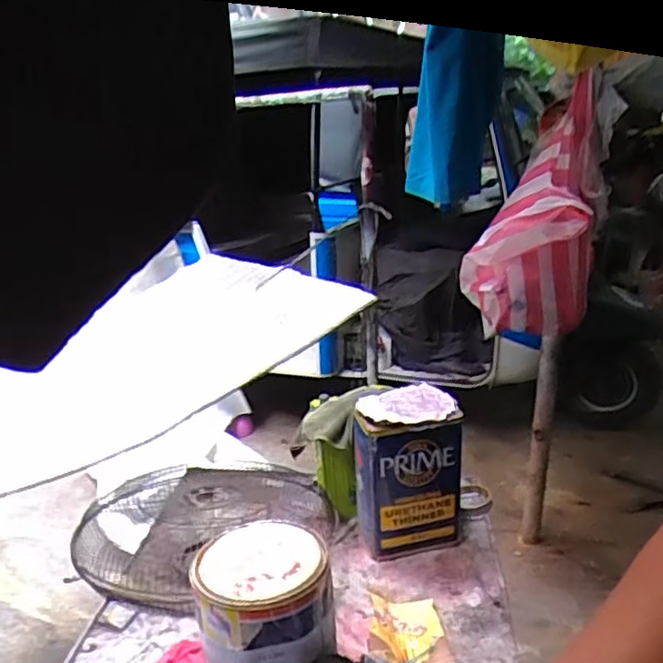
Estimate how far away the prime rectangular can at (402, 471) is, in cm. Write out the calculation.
Endpoints: (406, 386), (414, 553)
Real span: about 28.5 cm
Span in pixels = sqrt((414 - 406)^2 + (553 - 386)^2) = 167 px
Focal length: about 630 px
Depth = focal length * real span / span in pixels = 630 * 28.5 / 167 = 107.5 cm
